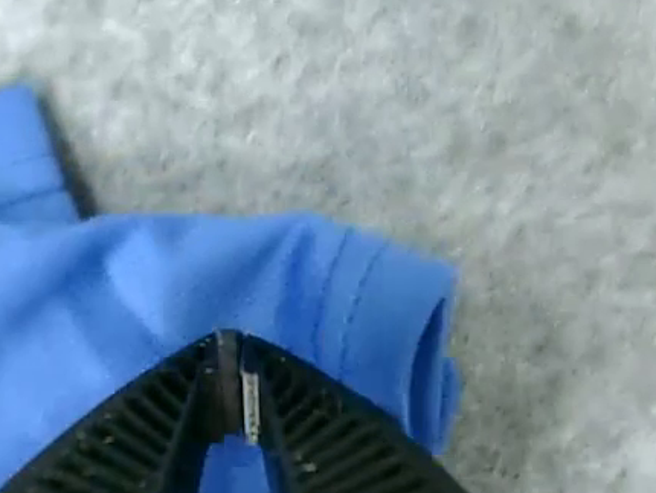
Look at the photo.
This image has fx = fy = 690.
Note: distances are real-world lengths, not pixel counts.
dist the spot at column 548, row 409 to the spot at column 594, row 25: 7.9 cm
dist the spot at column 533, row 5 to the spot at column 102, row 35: 8.0 cm
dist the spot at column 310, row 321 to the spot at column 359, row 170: 3.1 cm
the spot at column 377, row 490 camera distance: 8.8 cm
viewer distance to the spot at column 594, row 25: 13.7 cm
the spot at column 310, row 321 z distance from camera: 12.8 cm
